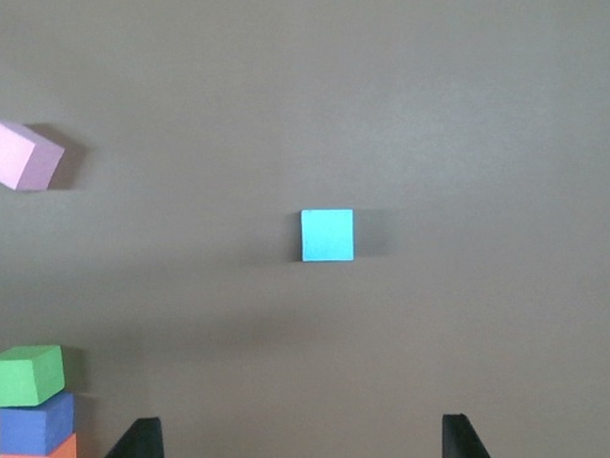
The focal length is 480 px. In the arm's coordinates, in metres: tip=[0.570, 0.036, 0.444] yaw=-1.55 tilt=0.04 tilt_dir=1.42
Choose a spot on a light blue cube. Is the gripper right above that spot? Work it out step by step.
Light blue cube: at (327, 236)
Where the gripper would land: (337, 256)
Gap right in the picture: about -0.009 m
Gap up in the picture: about 0.032 m
Picture right, in the arm's axes = (cos(yaw), sin(yaw)) = (cos(-1.55), sin(-1.55)) = (0.021, -1.000)
Picture up, in the arm's axes = (-sin(yaw), cos(yaw)) = (1.000, 0.021)
Move = gap right * picture right + gap up * picture up = -0.009 * (0.021, -1.000) + 0.032 * (1.000, 0.021) = (0.032, 0.010) m
Target = tip + move = (0.570, 0.036) + (0.032, 0.010) = (0.602, 0.046) m
Distance to move = sqrt(0.032^2 + 0.010^2) = 0.034 m
Lined up (within 0.02 m)? 0.034 >= 0.02, so no
